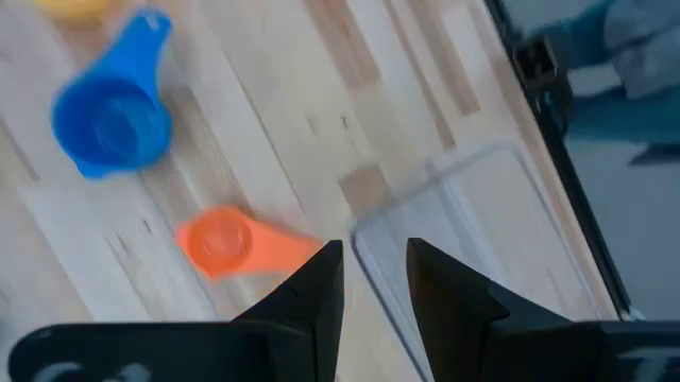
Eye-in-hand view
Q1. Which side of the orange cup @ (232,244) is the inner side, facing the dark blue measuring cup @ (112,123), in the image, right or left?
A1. Left.

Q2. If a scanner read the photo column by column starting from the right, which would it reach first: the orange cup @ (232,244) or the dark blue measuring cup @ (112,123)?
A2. The orange cup.

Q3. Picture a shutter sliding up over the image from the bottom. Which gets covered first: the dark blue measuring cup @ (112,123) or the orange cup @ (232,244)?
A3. The orange cup.

